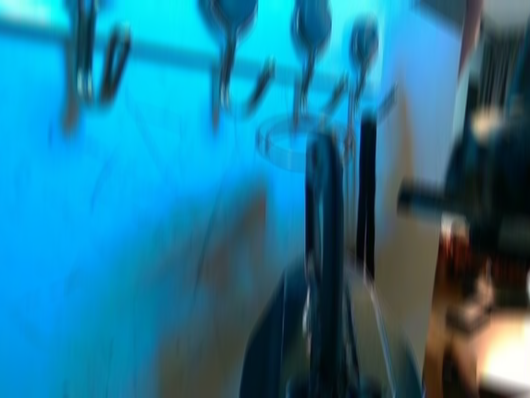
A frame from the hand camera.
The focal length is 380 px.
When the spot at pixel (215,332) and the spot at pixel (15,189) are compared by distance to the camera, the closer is the spot at pixel (15,189).
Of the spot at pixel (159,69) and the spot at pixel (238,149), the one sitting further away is the spot at pixel (238,149).
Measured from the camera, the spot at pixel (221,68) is 111 millimeters away.
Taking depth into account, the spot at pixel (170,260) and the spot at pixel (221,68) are 59 millimeters apart.
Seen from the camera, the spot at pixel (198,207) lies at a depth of 115 millimeters.
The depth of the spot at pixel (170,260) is 110 millimeters.
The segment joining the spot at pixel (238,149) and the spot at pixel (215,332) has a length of 63 millimeters.
